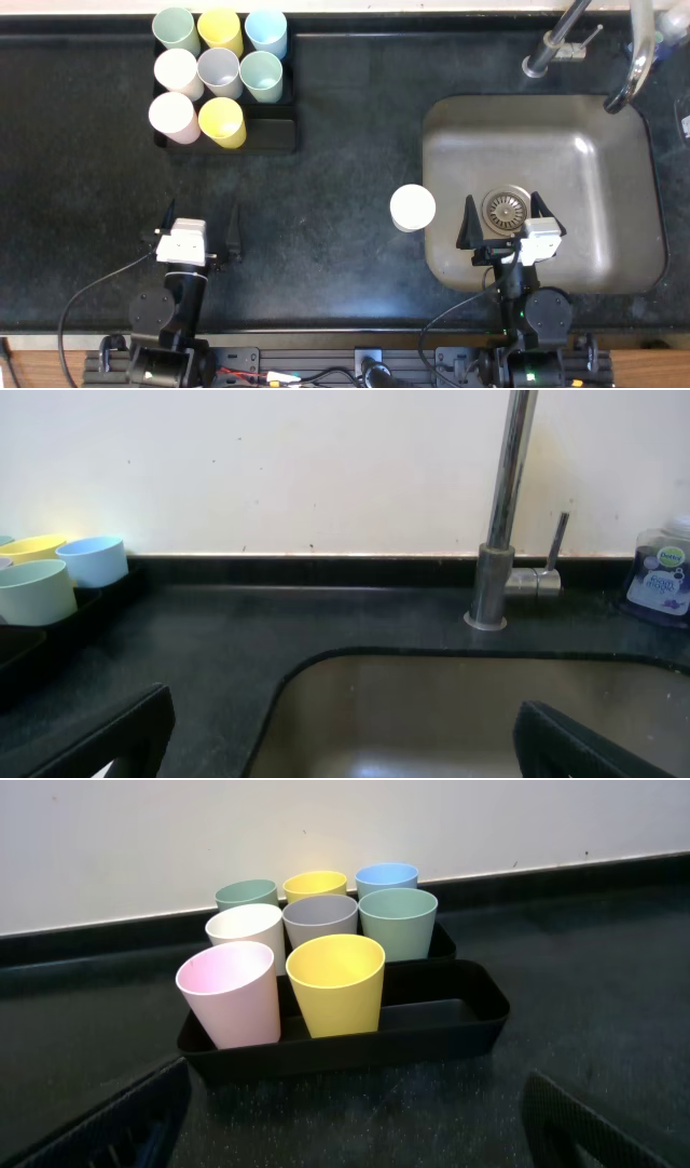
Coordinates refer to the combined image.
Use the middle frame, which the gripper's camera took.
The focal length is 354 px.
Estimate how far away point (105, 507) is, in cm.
50.2
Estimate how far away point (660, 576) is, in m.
0.402
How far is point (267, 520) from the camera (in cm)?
48.8
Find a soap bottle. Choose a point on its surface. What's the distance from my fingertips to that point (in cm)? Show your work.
Where the fingertips would meet: at (344, 712), depth: about 9.7 cm
Soap bottle: at (659, 578), depth: about 40.4 cm
Forward = object depth - fingertip depth = 40.4 - 9.7 = 30.7 cm
Right of the fingertips: about 36.4 cm
Down from the fingertips: about -4.4 cm
Distance = sqrt(forward^2 + right^2 + down^2) = sqrt(30.7^2 + 36.4^2 + (-4.4)^2) = 47.8 cm
